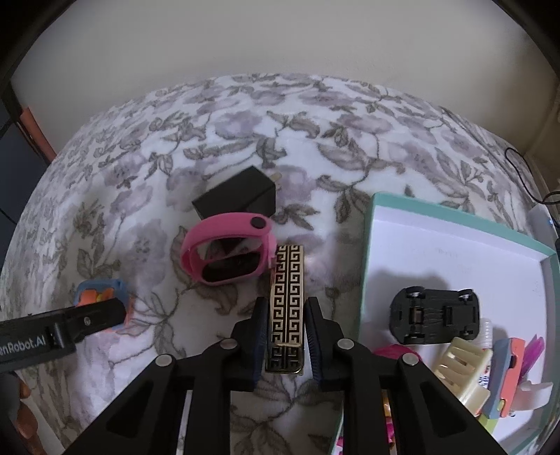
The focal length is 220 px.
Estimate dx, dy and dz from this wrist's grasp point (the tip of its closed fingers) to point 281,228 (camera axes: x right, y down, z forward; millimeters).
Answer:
(-3, -50, 34)

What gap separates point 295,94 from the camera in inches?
10.19

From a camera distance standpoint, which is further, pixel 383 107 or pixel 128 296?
pixel 383 107

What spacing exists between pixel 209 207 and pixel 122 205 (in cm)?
15.5

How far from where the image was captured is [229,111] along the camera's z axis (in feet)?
0.817

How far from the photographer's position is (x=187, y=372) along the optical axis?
0.208 ft

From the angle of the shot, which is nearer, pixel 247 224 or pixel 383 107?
pixel 247 224

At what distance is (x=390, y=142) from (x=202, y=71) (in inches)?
16.50

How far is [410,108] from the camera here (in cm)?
24.1

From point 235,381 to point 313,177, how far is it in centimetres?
16.6

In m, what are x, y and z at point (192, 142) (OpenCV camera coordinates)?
(-0.110, -0.125, 0.221)

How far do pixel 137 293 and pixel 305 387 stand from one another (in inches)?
5.88

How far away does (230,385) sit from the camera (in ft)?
0.214

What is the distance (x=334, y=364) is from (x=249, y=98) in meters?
0.336

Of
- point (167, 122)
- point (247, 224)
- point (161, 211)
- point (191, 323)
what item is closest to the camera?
point (247, 224)

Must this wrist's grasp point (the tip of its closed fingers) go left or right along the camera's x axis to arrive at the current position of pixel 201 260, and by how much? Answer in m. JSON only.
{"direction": "left", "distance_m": 0.055}

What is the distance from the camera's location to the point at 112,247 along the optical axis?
6.65 inches

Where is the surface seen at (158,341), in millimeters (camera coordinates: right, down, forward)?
(-94, 71, 131)

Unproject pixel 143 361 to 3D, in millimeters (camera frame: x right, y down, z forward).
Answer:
(-108, 89, 123)

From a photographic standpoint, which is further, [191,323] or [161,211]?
[161,211]

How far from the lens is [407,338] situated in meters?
0.098

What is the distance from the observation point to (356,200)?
0.170m

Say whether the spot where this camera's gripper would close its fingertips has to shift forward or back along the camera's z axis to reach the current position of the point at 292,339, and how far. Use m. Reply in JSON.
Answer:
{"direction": "back", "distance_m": 0.019}

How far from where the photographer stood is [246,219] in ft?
0.372

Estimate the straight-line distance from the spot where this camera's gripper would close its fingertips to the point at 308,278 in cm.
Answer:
2.7

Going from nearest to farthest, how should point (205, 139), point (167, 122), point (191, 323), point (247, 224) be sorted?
1. point (247, 224)
2. point (191, 323)
3. point (205, 139)
4. point (167, 122)

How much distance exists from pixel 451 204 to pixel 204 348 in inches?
9.62
